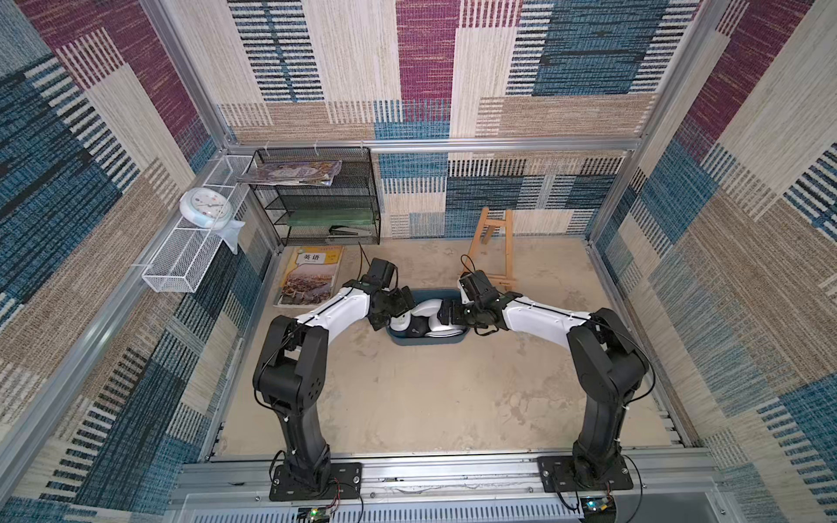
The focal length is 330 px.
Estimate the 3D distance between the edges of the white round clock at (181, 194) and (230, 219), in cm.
10.8
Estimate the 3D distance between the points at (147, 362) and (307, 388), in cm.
43.9
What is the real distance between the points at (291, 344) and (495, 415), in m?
0.558
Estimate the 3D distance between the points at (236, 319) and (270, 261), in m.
0.289
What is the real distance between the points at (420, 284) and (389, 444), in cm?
48.8
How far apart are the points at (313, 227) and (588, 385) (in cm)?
100.4
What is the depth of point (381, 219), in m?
1.178
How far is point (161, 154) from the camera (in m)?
0.724
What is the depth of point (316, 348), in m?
0.497
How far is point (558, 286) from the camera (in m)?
1.083
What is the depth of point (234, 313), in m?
0.994
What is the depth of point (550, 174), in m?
1.067
